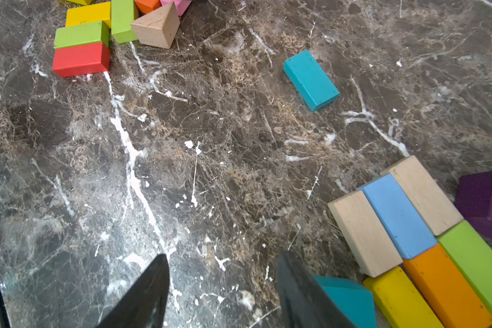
**Question:** What's the spacing between the jaw tips and the green brick at (90, 33)?
A. 11.4 inches
B. 6.3 inches
C. 20.6 inches
**Answer:** A

**Question:** What's the spacing between the jaw tips and the teal block at (314, 86)?
A. 12.4 inches
B. 7.3 inches
**Answer:** B

**Question:** What's the spacing between the jaw tips and the orange brick at (451, 297)?
A. 11.3 inches
B. 16.7 inches
C. 7.6 inches
**Answer:** C

